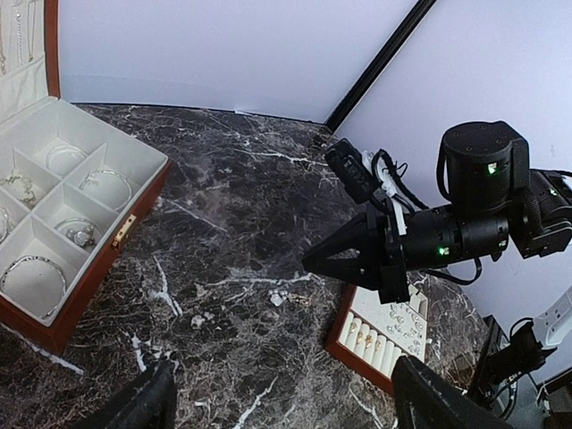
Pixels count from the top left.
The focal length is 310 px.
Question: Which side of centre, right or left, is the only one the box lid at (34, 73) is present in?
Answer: left

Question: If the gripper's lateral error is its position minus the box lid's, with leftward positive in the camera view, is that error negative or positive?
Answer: negative

